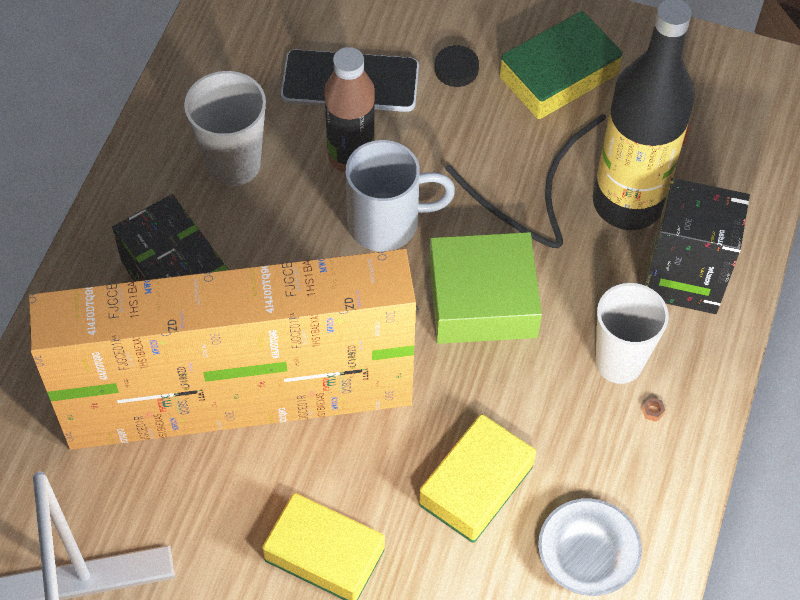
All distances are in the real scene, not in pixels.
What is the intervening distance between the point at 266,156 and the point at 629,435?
1.603ft

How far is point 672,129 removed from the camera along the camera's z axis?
1512 millimetres

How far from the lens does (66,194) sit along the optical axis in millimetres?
2428

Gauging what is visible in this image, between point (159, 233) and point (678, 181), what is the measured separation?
1.667ft

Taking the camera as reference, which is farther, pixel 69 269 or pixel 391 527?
pixel 69 269

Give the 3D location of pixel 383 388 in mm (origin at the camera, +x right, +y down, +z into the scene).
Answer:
(-16, 84, 1513)

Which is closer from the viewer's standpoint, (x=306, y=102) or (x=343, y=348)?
(x=343, y=348)

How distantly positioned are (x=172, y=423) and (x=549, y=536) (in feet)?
1.213

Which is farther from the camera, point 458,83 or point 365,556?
point 458,83

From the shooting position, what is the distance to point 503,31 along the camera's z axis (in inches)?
70.46

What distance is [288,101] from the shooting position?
68.16 inches

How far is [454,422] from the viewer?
1.546m

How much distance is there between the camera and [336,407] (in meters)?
1.533

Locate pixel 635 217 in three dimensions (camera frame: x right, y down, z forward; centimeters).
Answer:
(24.2, -8.5, 163.8)

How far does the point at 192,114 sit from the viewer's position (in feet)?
5.321

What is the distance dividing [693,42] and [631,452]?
0.514 meters

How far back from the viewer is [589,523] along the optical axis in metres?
1.485
